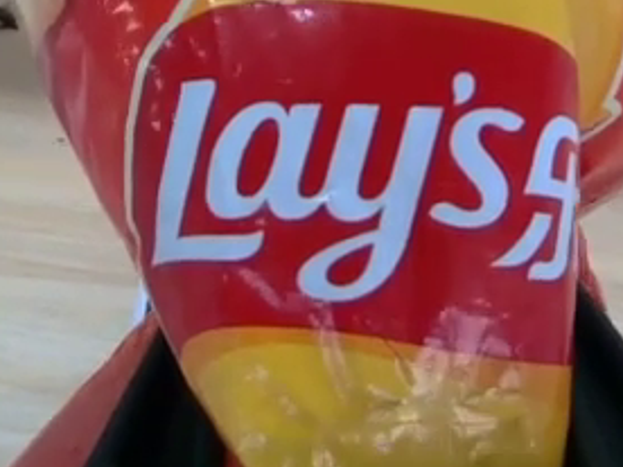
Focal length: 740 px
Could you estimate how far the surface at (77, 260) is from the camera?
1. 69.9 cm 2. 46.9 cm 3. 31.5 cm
3. 31.5 cm
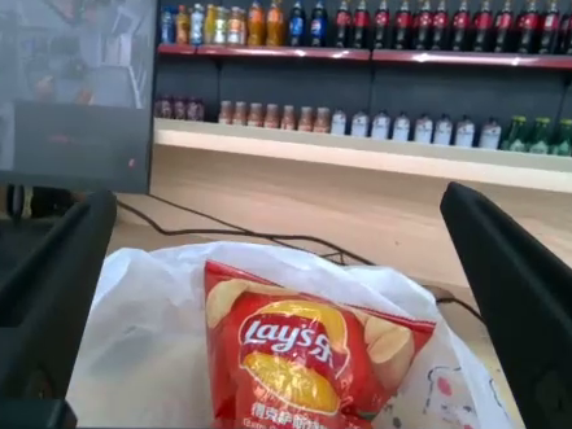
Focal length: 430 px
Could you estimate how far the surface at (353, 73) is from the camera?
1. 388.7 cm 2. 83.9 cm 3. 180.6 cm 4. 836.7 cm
3. 180.6 cm
